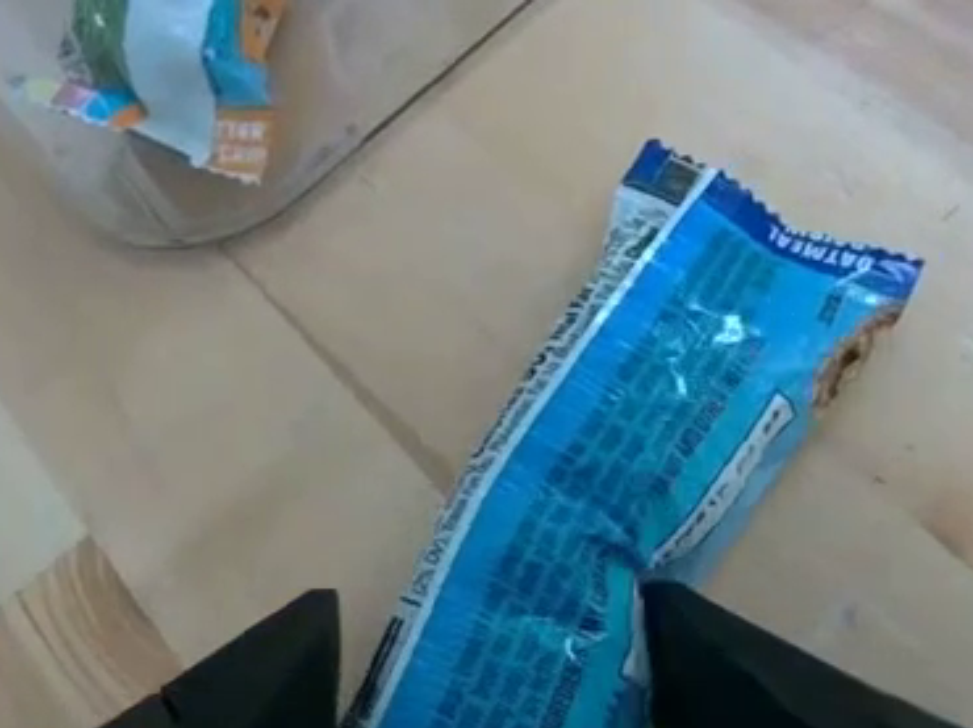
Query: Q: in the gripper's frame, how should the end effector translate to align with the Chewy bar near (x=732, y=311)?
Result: Approximately 1.0 inches right and 1.6 inches up.
